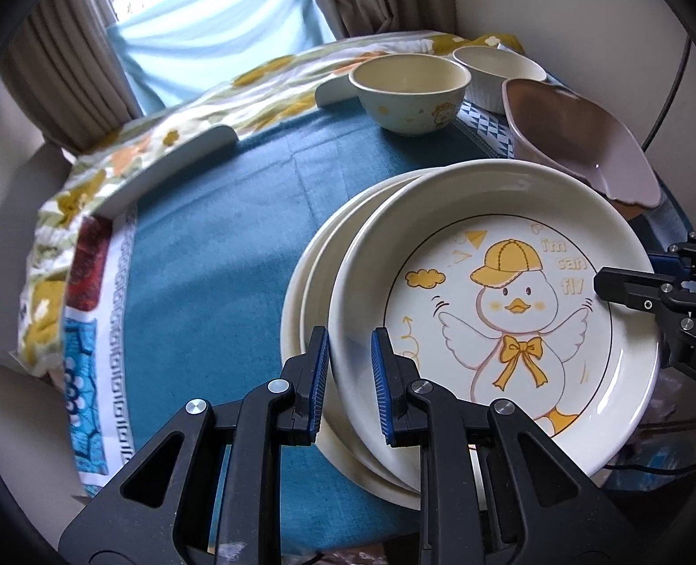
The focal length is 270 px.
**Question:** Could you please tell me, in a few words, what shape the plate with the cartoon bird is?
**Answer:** Round, like a disc

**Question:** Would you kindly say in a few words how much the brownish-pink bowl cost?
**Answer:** Can't tell from the photo

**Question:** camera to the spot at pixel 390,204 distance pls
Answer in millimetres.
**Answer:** 135mm.

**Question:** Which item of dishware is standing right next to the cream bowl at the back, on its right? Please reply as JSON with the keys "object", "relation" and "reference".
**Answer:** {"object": "small white bowl", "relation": "next to", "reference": "cream bowl"}

